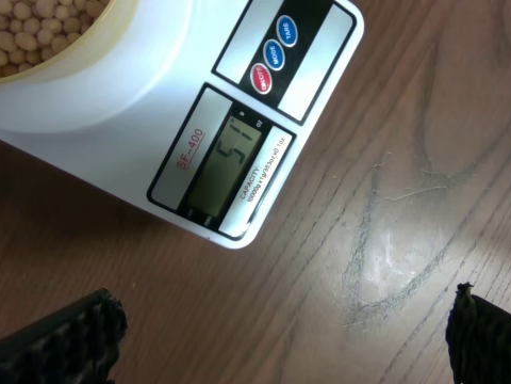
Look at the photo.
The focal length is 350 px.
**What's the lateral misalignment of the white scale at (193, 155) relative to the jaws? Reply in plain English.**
The side offset from the fingertips to the white scale at (193, 155) works out to 0.049 meters to the left.

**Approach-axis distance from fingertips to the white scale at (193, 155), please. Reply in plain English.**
For the fingertips to be even with the white scale at (193, 155), the arm must advance 0.100 meters.

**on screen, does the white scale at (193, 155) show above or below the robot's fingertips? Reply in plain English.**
The white scale at (193, 155) appears above the robot's fingertips in the frame.

